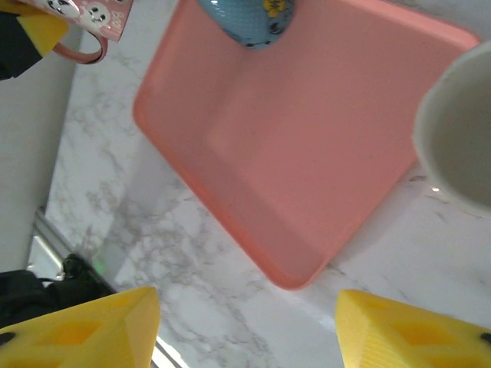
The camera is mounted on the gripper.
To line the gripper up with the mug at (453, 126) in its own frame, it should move 11.9 cm right and 3.1 cm up.
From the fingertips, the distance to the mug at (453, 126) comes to 16.1 cm.
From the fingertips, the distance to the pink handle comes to 31.2 cm.
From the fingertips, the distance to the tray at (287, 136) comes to 24.5 cm.
